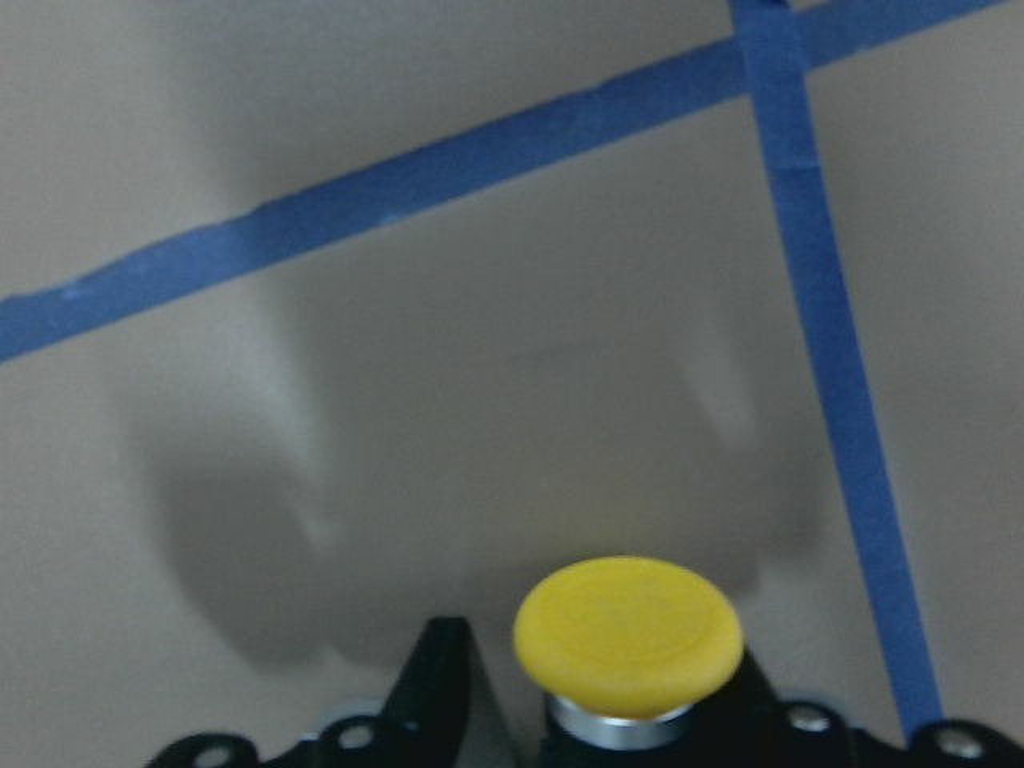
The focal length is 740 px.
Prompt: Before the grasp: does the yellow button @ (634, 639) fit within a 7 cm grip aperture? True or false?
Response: true

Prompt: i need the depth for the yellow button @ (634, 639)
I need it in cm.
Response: 12.3 cm

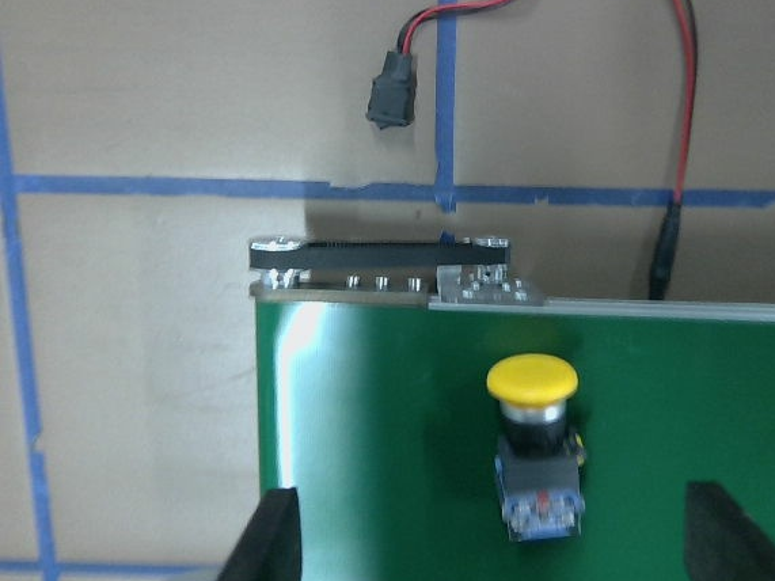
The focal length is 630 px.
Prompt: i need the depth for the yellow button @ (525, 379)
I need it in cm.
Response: 27.7 cm

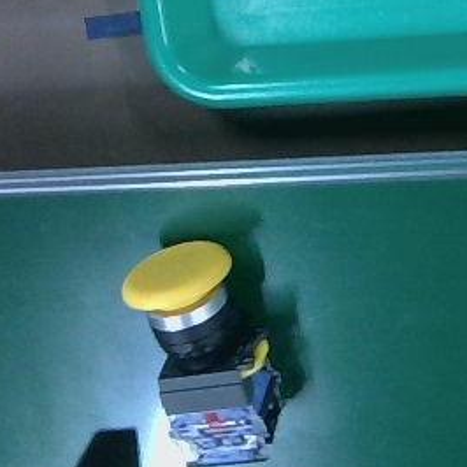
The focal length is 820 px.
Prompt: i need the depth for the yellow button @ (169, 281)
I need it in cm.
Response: 25.8 cm

